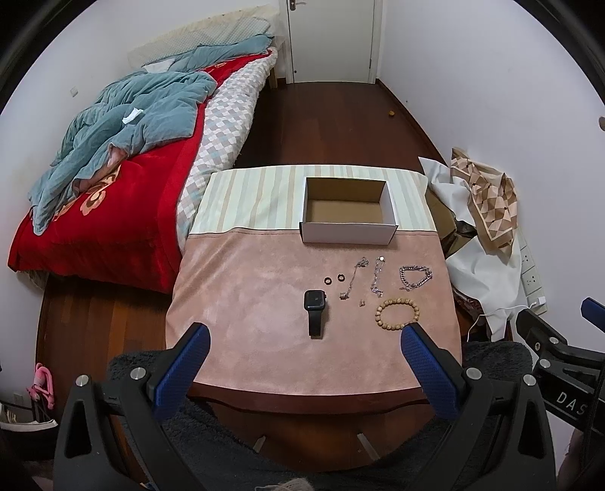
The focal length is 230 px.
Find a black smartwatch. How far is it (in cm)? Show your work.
Position in the image: (315, 312)
Edge pixels: (315, 289), (315, 338)
Apparent size = 338 − 289 = 49 px
Real size ≈ 8.2 cm
Depth = focal length × real size / apparent size = 230 × 8.2 / 49 = 38.5 cm
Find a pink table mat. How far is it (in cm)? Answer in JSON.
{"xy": [246, 302], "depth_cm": 41.5}
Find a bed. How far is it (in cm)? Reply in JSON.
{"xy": [114, 189], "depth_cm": 52.8}
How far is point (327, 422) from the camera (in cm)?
65.7
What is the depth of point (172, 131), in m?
0.597
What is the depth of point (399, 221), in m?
0.490
